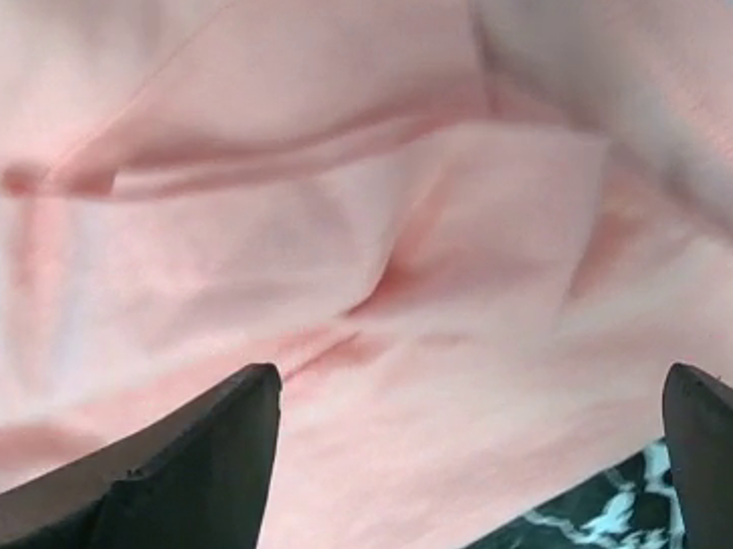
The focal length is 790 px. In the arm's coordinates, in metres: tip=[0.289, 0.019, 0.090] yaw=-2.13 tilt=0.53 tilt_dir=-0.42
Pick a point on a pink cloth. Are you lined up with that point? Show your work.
Pink cloth: at (370, 91)
Spot straight below the gripper: (493, 262)
Gap right in the image ≈ -0.032 m
Gap up in the image ≈ 0.046 m
Image right, in the arm's axes = (cos(yaw), sin(yaw)) = (cos(-2.13), sin(-2.13)) = (-0.531, -0.848)
Image up, in the arm's axes = (-sin(yaw), cos(yaw)) = (0.848, -0.531)
Move = gap right × image right + gap up × image up = -0.032 × (-0.531, -0.848) + 0.046 × (0.848, -0.531) = (0.056, 0.003) m
Target = tip + move = (0.289, 0.019) + (0.056, 0.003) = (0.345, 0.022) m
Length of the move = √(0.056² + 0.003²) = 0.056 m
Lined up (within 0.02 m)? 0.056 ≥ 0.02, so no
